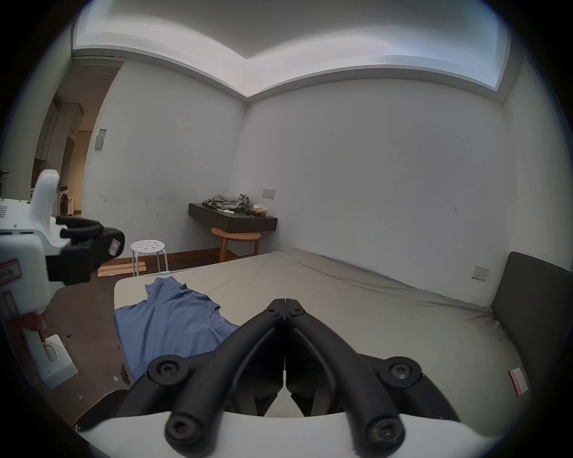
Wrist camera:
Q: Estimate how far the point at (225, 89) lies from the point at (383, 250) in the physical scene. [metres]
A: ~2.64 m.
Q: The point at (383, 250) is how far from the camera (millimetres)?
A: ~1205 mm.
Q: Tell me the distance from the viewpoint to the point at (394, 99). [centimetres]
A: ~101 cm.
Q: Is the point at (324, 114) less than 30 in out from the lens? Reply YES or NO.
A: NO.
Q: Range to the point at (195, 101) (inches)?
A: ~59 in.
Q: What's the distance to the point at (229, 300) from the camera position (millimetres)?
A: ~667 mm.
